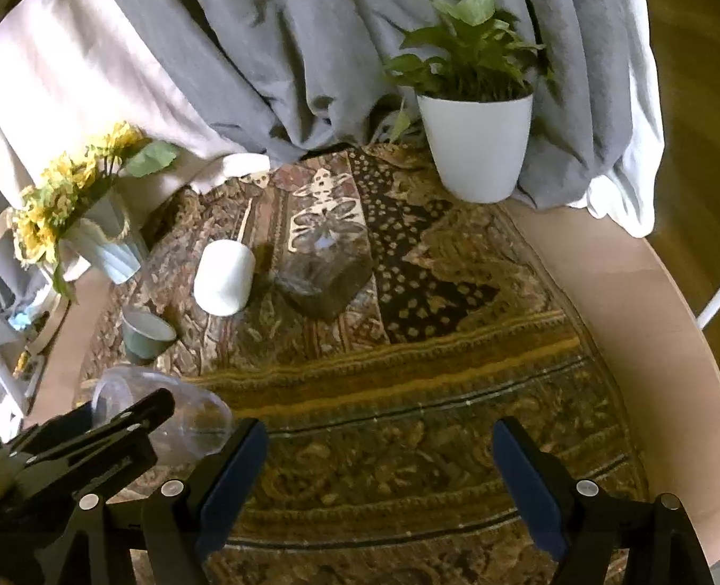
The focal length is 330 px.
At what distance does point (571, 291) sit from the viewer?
28.5 cm

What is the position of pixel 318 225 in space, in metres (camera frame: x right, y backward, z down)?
(-0.057, -0.438, -0.091)

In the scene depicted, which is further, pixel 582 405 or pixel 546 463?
pixel 582 405

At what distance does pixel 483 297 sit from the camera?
303 millimetres

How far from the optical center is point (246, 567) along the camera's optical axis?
6.97 inches

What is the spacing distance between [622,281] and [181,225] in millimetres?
707

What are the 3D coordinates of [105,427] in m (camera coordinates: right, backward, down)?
(-0.121, -0.108, 0.058)

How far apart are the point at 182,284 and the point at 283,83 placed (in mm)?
332

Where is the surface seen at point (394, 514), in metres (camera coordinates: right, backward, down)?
(0.023, -0.193, 0.157)

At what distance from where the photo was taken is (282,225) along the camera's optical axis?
1.511ft

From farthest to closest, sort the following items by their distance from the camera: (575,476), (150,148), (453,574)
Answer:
(150,148)
(575,476)
(453,574)

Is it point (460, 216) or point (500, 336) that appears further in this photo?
point (460, 216)

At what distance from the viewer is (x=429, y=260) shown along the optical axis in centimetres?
35.1

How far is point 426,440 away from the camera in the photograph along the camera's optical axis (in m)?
0.23

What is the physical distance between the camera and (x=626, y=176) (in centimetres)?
31.4

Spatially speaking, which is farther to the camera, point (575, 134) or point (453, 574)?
point (575, 134)

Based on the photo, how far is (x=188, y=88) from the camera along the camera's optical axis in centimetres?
43.8

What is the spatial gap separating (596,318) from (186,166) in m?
0.66

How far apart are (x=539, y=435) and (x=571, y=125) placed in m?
0.33

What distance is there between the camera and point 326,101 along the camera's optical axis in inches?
15.98

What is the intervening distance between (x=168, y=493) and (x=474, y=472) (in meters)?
0.21

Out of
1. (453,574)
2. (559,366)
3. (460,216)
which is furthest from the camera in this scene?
(460,216)

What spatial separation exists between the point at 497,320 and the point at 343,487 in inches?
7.76
